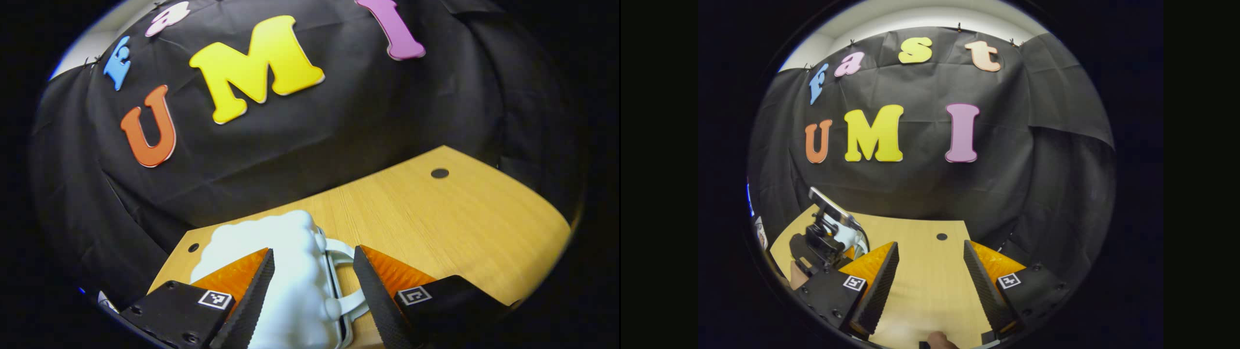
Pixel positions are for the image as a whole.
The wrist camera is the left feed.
- distance camera to the black cloth wall @ (316, 133): 19.7 inches
- the light wooden table @ (457, 221) depth estimate: 10.8 inches
- the spot at (461, 106) camera distance: 17.9 inches
- est. distance the black cloth wall @ (316, 133) to the light wooden table @ (457, 221): 16.9 inches
- the spot at (333, 110) z-depth: 18.8 inches
- closer: the spot at (233, 159) or the spot at (452, 244): the spot at (452, 244)
- true distance the spot at (461, 106) to the spot at (273, 124): 25.9 inches
- the spot at (328, 113) range from camera: 18.9 inches
